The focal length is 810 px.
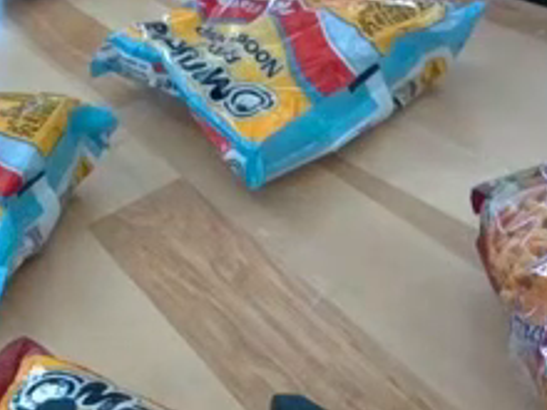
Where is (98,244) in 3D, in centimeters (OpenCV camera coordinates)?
(-6.9, 1.5, 31.3)

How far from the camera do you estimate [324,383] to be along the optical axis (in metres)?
0.246

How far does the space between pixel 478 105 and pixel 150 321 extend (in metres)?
0.165

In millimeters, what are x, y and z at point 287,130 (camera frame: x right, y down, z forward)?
(4, -28, 320)

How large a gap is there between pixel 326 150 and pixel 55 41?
22.3 cm

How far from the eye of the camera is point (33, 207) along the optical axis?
30.2 cm

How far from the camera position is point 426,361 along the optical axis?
249 millimetres

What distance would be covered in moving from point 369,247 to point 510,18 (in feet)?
0.540

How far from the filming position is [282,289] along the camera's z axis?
0.921 feet

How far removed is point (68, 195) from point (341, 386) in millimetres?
145

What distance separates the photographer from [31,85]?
0.433 meters

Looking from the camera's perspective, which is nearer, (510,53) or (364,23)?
(364,23)

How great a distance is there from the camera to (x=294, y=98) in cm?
33.1

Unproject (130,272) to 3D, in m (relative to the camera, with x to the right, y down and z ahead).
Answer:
(-0.053, 0.025, 0.298)

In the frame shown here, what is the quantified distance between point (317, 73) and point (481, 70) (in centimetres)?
7.9

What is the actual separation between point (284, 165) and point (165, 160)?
0.211ft

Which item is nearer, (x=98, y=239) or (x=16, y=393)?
(x=16, y=393)

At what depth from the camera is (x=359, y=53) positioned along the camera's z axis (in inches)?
13.25

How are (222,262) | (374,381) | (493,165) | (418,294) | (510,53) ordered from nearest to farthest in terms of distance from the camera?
(374,381) → (418,294) → (222,262) → (493,165) → (510,53)

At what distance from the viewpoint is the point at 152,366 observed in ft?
0.847

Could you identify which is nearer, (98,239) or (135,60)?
(98,239)

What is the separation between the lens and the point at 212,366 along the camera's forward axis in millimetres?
256

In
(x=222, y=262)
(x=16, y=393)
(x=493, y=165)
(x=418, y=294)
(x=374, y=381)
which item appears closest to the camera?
(x=16, y=393)
